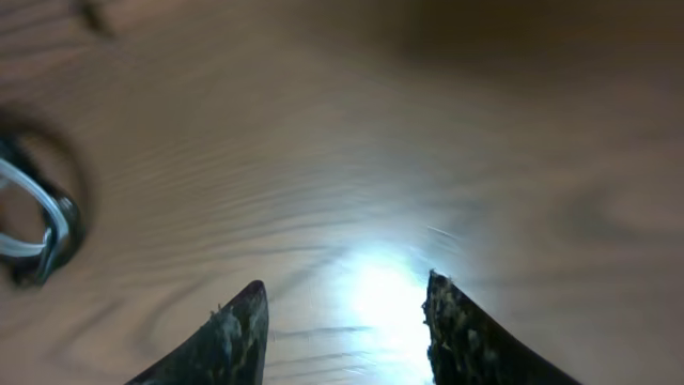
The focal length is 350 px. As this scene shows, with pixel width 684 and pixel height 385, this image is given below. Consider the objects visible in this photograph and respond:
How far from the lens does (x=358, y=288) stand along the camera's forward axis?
0.232 meters

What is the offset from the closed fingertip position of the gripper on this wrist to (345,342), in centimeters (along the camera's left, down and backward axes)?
(-0.5, 7.2, -14.8)

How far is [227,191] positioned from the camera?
0.236 metres

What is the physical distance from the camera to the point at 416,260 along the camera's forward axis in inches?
8.66

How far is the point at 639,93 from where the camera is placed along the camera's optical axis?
17.8 cm

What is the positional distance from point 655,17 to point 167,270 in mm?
332

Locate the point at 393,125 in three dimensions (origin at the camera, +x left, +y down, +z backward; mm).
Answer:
(-33, -39, -205)

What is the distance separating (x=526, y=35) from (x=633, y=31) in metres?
0.050

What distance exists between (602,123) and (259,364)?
205 mm

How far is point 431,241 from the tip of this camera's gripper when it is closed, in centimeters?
13.4

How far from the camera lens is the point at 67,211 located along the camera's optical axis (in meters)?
0.265

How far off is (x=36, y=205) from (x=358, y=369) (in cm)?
27.8

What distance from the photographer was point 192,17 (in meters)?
0.215

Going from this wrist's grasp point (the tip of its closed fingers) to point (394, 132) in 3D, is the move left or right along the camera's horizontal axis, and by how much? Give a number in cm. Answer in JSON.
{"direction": "right", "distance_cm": 3.3}

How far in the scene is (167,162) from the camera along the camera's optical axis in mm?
240

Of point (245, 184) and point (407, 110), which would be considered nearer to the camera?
point (407, 110)

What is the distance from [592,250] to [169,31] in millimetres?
290

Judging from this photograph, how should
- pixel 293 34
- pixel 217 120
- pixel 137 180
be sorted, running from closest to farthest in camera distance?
pixel 293 34
pixel 217 120
pixel 137 180

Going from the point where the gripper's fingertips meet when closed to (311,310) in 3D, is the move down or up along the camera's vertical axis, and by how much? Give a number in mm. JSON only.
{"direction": "down", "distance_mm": 49}

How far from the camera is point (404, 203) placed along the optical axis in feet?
0.702

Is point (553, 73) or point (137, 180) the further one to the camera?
point (137, 180)

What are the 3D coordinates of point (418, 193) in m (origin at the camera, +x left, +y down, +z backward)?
(-0.048, 0.001, -0.211)

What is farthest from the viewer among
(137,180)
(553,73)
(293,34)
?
(137,180)

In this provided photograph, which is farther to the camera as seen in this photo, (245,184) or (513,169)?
(245,184)

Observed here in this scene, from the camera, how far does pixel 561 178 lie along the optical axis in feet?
0.635

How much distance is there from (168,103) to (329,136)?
4.42 inches

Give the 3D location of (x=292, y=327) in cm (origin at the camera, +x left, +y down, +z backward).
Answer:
(3.3, 9.8, -24.9)
